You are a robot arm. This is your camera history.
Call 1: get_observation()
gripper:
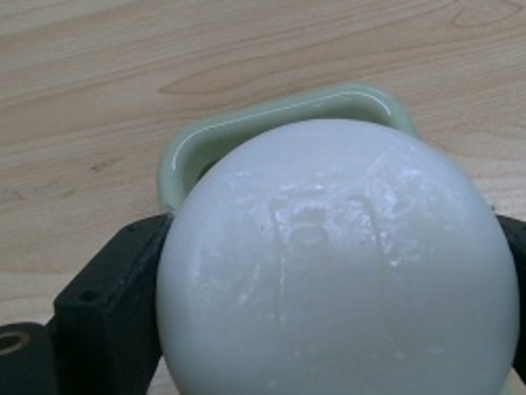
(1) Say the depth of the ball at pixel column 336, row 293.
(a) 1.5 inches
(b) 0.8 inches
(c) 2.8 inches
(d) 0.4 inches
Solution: c
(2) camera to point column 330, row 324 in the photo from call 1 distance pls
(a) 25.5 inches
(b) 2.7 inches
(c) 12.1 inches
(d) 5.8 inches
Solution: b
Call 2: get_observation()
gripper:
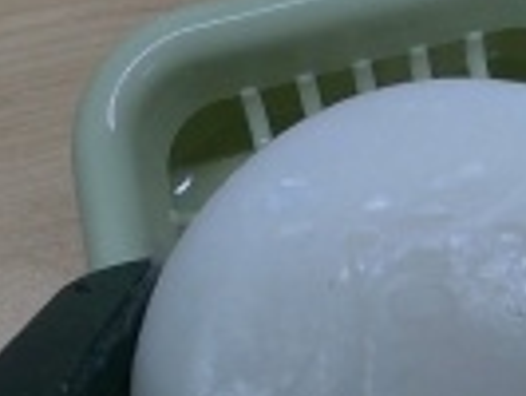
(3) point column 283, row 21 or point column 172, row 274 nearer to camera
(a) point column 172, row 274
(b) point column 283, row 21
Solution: a
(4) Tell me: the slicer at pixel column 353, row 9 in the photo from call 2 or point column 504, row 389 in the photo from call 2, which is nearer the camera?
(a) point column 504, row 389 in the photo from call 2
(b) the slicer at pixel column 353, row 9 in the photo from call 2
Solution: a
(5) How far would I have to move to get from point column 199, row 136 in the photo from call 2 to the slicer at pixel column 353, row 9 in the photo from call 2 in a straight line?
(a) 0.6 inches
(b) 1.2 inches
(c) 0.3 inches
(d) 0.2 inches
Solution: b
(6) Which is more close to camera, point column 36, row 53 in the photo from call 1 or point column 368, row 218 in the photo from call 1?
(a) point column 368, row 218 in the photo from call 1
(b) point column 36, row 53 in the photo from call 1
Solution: a
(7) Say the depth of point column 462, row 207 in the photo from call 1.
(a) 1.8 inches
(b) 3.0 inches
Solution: b
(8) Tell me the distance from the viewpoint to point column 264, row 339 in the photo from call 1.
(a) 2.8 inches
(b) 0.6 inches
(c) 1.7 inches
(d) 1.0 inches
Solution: a
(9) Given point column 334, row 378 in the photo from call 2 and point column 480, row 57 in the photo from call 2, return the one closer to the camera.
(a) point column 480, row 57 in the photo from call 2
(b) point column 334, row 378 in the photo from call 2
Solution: b
